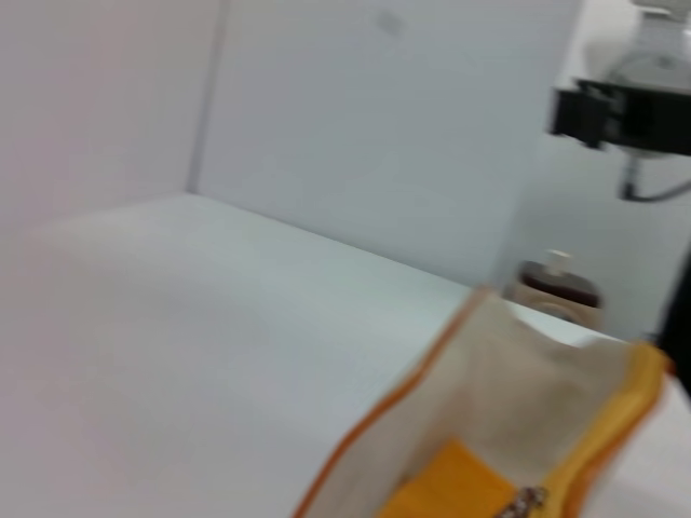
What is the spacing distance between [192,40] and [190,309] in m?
0.393

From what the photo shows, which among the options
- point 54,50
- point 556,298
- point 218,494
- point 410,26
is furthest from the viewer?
point 556,298

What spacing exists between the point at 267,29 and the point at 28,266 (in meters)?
0.445

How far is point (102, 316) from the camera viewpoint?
47.0cm

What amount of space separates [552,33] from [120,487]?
65.3 centimetres

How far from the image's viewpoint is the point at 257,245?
73.0 centimetres

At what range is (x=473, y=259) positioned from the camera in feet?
2.650

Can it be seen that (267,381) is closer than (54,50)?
Yes

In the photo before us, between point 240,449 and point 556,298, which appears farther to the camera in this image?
point 556,298

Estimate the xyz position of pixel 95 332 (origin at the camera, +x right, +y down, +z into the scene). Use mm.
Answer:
(-163, 48, 446)

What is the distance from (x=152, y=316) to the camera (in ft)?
1.615

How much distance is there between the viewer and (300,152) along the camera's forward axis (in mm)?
836

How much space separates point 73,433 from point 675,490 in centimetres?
39.2

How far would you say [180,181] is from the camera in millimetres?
850

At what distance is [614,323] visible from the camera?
2.522m

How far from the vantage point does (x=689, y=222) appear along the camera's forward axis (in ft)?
7.783

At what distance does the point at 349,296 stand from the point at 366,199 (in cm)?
21.0

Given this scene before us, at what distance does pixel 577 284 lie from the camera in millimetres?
2430

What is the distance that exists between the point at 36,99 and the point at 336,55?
14.59 inches

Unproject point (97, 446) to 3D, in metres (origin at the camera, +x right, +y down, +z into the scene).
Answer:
(-0.122, 0.094, 0.336)

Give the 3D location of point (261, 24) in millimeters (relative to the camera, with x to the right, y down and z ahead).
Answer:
(-94, -293, 815)

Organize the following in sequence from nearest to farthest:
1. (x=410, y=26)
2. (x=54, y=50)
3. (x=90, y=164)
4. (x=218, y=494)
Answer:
(x=218, y=494), (x=54, y=50), (x=90, y=164), (x=410, y=26)

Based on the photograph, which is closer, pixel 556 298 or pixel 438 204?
pixel 438 204
